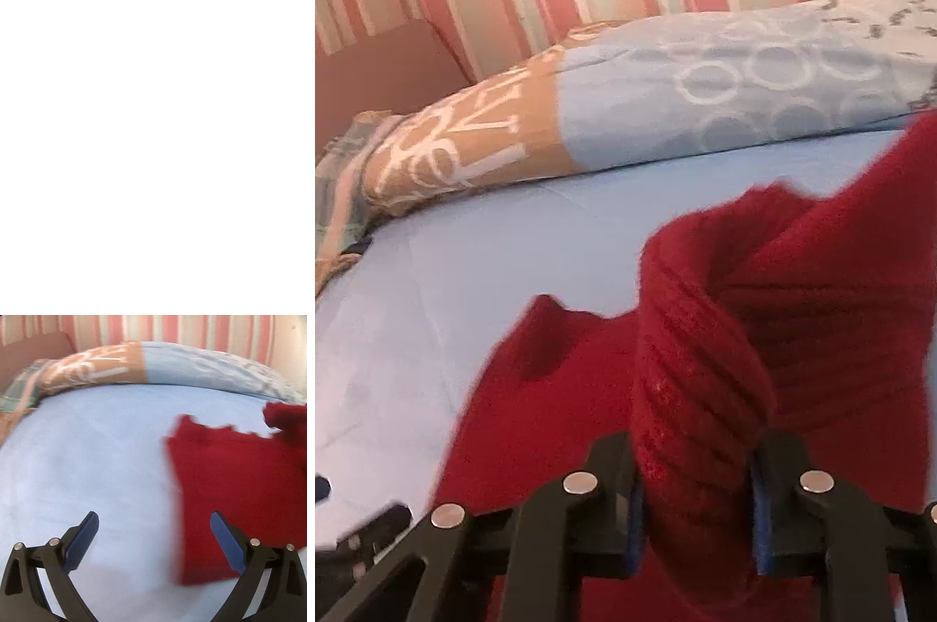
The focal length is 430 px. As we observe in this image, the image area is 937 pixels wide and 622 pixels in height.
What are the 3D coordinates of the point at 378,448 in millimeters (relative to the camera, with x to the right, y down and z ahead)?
(-240, 131, 352)

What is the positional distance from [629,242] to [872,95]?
0.377 metres

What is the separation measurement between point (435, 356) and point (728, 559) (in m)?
0.417

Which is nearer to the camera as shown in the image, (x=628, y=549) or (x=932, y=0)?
(x=628, y=549)

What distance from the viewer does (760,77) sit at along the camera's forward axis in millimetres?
502

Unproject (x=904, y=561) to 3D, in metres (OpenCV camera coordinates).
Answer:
(0.048, 0.047, 0.057)

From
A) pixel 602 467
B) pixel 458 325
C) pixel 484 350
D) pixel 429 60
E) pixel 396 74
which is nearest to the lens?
pixel 602 467

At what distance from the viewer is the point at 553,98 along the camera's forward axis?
62.5 centimetres

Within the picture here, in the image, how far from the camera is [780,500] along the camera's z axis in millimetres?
72

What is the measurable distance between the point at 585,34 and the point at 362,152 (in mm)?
719

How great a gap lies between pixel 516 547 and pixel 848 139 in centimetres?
58.9

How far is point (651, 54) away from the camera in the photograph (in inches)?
22.69

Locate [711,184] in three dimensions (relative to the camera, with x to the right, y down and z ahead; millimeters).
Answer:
(101, -153, 504)

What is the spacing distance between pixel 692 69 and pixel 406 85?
1257 millimetres

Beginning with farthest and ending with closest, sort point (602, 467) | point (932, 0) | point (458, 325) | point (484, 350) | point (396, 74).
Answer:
point (396, 74) > point (932, 0) > point (458, 325) > point (484, 350) > point (602, 467)

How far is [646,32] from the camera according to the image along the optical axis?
0.672 m

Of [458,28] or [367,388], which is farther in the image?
[458,28]

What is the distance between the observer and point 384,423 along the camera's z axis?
376 millimetres

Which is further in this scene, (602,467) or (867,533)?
(602,467)

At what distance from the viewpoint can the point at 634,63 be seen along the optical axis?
0.582m

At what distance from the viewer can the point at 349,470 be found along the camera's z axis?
34.2cm

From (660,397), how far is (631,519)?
0.084 feet

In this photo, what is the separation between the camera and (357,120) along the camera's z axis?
1.060 meters
